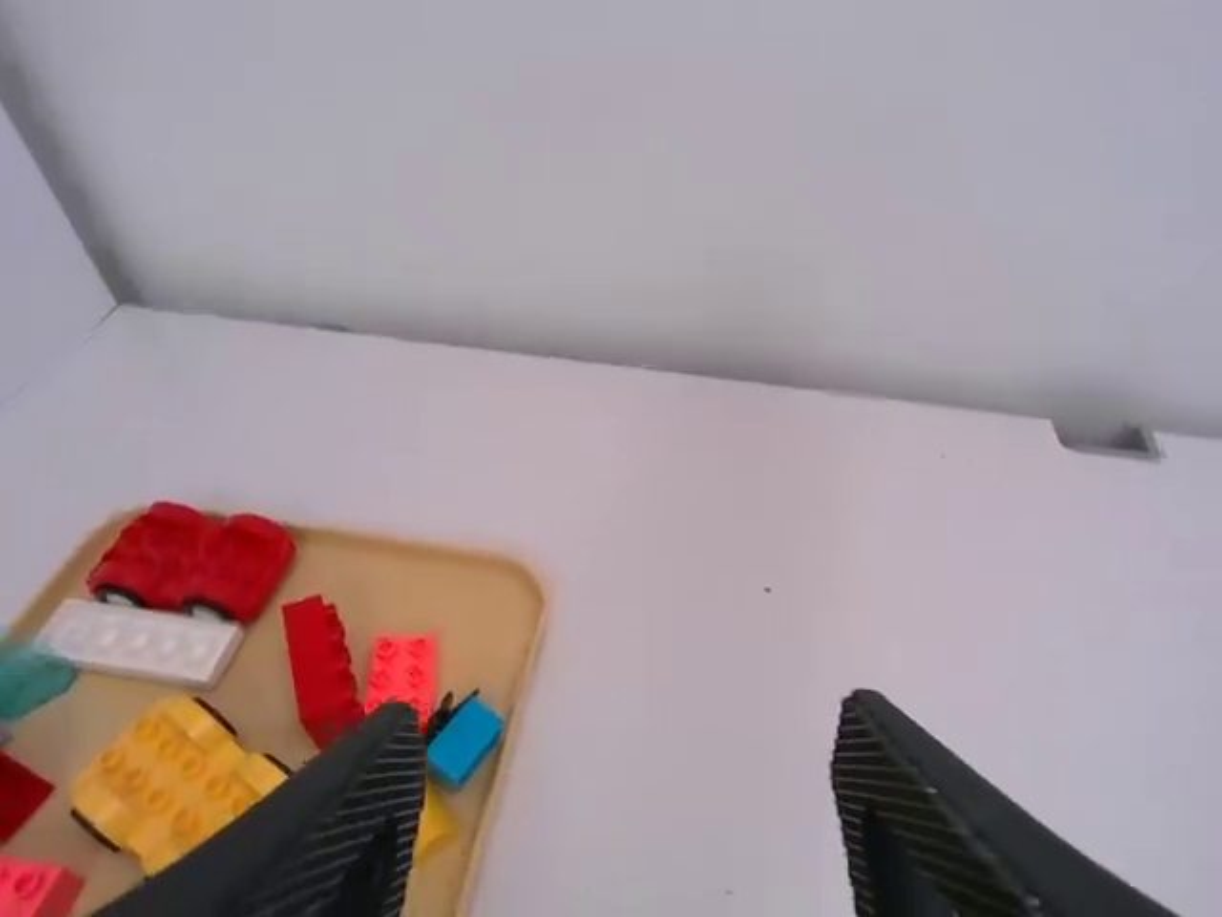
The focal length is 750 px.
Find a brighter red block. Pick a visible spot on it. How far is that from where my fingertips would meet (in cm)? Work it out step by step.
Where the fingertips would meet: at (631, 736), depth ≈ 9.5 cm
Brighter red block: at (403, 673), depth ≈ 36.4 cm
Forward = object depth - fingertip depth = 36.4 - 9.5 = 26.9 cm
Right of the fingertips ≈ -11.0 cm
Down from the fingertips ≈ 6.7 cm
Straight-line distance = √(forward² + right² + down²) = √(26.9² + (-11.0)² + 6.7²) = 29.8 cm
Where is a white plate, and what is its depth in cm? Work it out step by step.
Position in the image: (144, 644)
Opposite edges: (43, 626), (231, 658)
Apparent size = √((231 - 43)² + (658 - 626)²) = 191 px
Physical size ≈ 9.9 cm
Distance = focal length · physical size / apparent size = 750 · 9.9 / 191 = 38.9 cm
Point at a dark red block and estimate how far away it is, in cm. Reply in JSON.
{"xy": [321, 669], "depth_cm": 34.1}
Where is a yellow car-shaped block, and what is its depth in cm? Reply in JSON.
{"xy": [174, 780], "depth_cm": 30.8}
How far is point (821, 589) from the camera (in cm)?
42.2
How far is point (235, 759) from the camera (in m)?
0.319
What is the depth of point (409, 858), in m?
0.089
